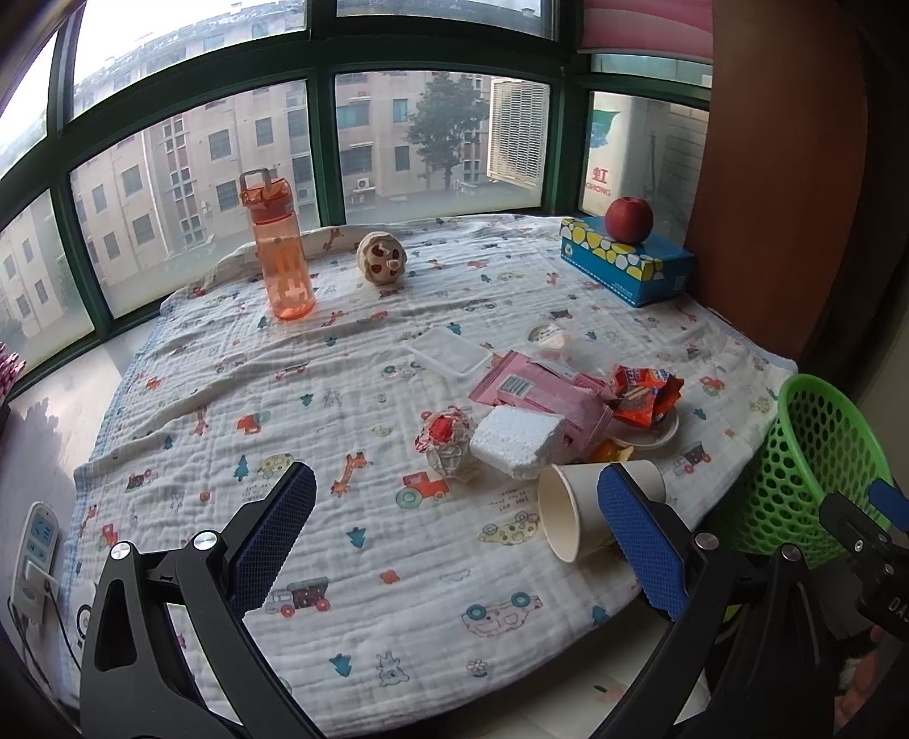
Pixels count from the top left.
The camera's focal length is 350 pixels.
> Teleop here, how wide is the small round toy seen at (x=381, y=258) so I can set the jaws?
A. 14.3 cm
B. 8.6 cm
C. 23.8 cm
B.
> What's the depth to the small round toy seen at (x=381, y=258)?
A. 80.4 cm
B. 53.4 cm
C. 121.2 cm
B.
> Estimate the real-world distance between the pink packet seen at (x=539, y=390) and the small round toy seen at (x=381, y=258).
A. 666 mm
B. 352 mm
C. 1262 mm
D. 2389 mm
B.
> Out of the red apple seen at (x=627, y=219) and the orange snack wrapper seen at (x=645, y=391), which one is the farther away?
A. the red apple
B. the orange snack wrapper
A.
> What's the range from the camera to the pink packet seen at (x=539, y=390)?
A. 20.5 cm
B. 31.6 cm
B.
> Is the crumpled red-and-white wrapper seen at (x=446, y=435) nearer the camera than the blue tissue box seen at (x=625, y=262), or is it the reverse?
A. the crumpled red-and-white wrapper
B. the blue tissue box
A.
